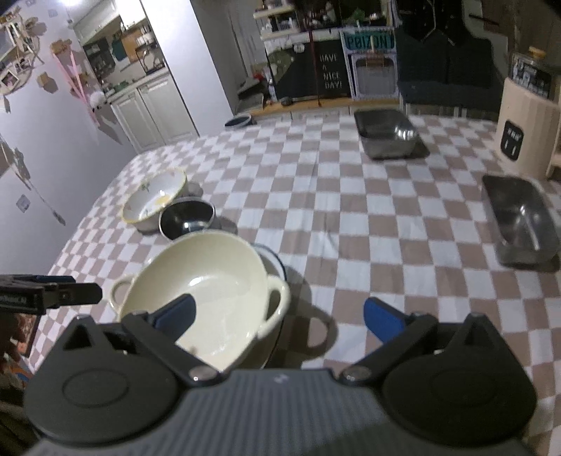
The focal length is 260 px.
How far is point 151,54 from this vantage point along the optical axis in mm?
2073

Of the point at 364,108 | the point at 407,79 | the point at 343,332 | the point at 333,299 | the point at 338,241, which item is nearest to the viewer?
the point at 343,332

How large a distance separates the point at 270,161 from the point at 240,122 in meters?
1.82

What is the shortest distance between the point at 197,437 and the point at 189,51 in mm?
2374

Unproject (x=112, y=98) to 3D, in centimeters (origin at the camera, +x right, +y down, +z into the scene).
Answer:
(-182.2, -152.0, 210.9)

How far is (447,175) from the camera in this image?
35.0cm

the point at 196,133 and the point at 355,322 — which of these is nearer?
the point at 355,322

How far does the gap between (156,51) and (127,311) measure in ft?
9.70

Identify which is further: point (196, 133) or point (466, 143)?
point (196, 133)

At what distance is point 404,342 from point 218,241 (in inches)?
9.94

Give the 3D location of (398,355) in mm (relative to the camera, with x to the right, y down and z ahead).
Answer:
(33, 32, 61)

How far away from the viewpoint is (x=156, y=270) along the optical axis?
0.987ft

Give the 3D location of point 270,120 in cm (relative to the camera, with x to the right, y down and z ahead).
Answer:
(-8.1, -101.7, 209.7)

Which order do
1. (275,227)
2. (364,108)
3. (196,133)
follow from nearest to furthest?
(275,227) → (364,108) → (196,133)

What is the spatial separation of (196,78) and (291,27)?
0.91 m

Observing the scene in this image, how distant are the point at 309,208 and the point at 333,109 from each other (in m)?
1.84

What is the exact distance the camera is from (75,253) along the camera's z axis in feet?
1.59

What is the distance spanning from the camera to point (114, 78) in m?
2.32

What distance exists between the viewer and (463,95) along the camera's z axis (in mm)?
1231

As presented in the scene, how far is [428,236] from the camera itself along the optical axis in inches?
11.49

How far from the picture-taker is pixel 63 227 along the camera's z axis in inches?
33.03

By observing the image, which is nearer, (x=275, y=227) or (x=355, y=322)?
(x=355, y=322)

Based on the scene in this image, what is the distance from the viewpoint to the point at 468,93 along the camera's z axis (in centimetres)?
123.6
